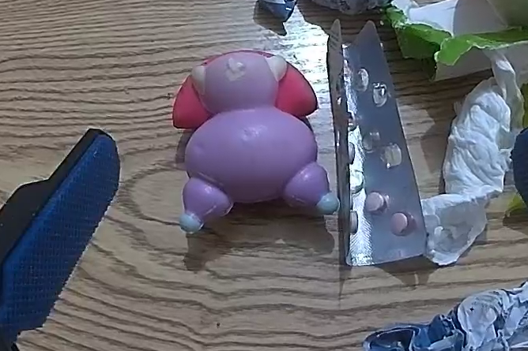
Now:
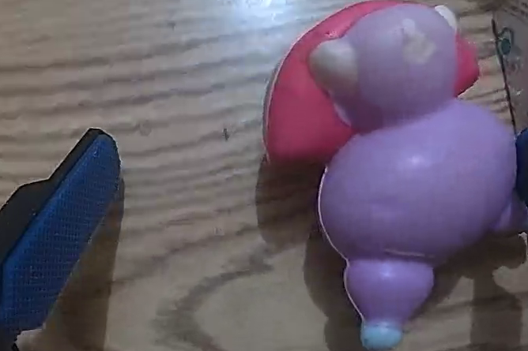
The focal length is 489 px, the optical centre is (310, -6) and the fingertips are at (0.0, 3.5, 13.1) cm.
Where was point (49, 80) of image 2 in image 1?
[83, 64]
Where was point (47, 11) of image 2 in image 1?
[88, 29]
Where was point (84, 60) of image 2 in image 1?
[104, 55]
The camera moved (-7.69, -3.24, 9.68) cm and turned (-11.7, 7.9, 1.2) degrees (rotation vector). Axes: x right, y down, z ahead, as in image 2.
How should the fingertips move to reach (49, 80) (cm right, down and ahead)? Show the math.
Same point in image 1: (83, 64)
Lens distortion: significant, but it mostly cancels in the depth
With the camera's turn undone = (83, 64) rotated by (11.7, -7.9, -1.2) degrees = (-2, -29)
Disparity in y = -29 − 80 = -109 px
Pixels from centre = -29 − (-6) = -23 px
Depth = (focal length × move down − pixels from centre × move ahead) / disparity = (489 × (-3.24) − (-23) × 9.68) / (-109) = (-1584.36 − (-222.64)) / (-109) = -1361.72 / (-109) = 12.5 cm
Right of the camera ≈ -7.5 cm
Down from the camera ≈ 2.5 cm
From the fingertips = (right, down, depth) − fingertips = (-7.5, 2.5, 12.5) − (0.0, 3.5, 13.1) = (-7.5, -1.0, -0.6) cm
Between the fingers? no
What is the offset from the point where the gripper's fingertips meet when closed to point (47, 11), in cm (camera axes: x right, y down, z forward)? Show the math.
Same point in image 1: (88, 29)
Lens distortion: significant, but it mostly cancels in the depth
With the camera's turn undone = (88, 29) rotated by (11.7, -7.9, -1.2) degrees = (-1, -67)
Disparity in y = -67 − 11 = -78 px
Pixels from centre = -67 − (-6) = -61 px
Depth = (focal length × move down − pixels from centre × move ahead) / disparity = (489 × (-3.24) − (-61) × 9.68) / (-78) = (-1584.36 − (-590.48)) / (-78) = -993.88 / (-78) = 12.7 cm
Right of the camera ≈ -7.6 cm
Down from the camera ≈ 0.5 cm
From the fingertips = (right, down, depth) − fingertips = (-7.6, 0.5, 12.7) − (0.0, 3.5, 13.1) = (-7.6, -3.0, -0.4) cm
Between the fingers? no
